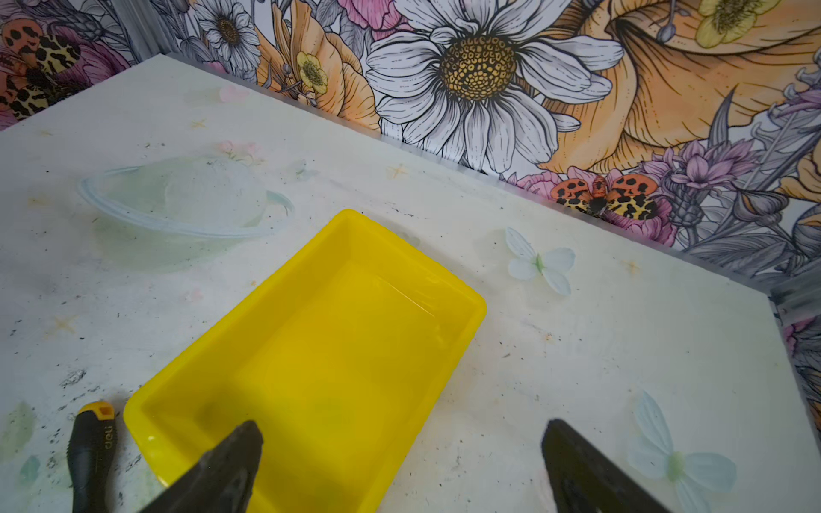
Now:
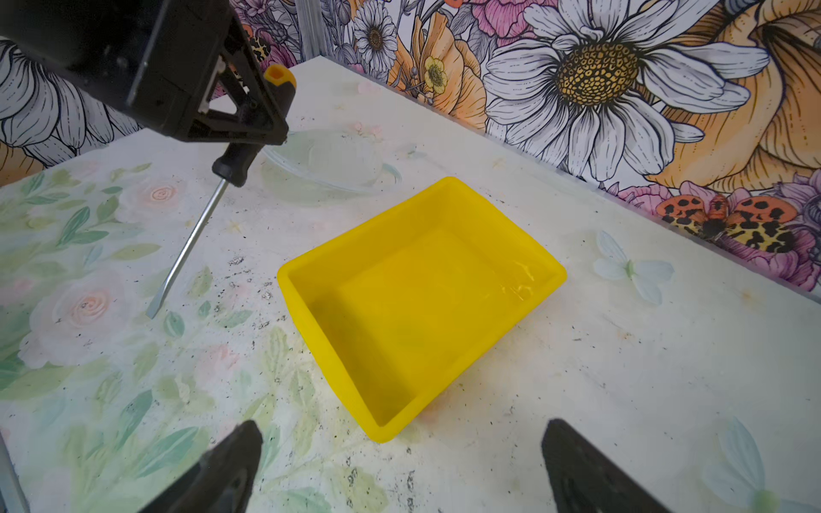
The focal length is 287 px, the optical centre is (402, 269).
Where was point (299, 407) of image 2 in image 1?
out of view
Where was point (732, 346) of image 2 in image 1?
[629, 319]
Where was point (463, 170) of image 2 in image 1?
[364, 185]
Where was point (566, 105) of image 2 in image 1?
[455, 101]
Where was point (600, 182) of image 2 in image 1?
[500, 174]
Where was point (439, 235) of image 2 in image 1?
[349, 273]
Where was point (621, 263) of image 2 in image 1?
[531, 259]
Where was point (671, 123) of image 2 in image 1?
[552, 114]
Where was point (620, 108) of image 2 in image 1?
[506, 102]
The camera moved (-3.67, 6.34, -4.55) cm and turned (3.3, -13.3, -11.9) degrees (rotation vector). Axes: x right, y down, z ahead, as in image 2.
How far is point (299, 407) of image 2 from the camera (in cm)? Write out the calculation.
In image 1: out of view, so can't triangulate
Depth: about 28.4 cm
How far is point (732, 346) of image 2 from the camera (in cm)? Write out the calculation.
In image 1: (629, 319)
Lens distortion: small
With the camera's turn undone = (629, 319) rotated by (-3.3, 13.3, 11.9) degrees = (747, 419)
Parallax in y = 419 - 346 = 73 px
Pixels from centre = 419 - 269 = 150 px
Depth = (focal length * move down - pixels from centre * move ahead) / parallax = (287 * 6.34 - 150 * (-4.55)) / 73 = (1819.58 - (-682.5)) / 73 = 2502.08 / 73 = 34.3 cm
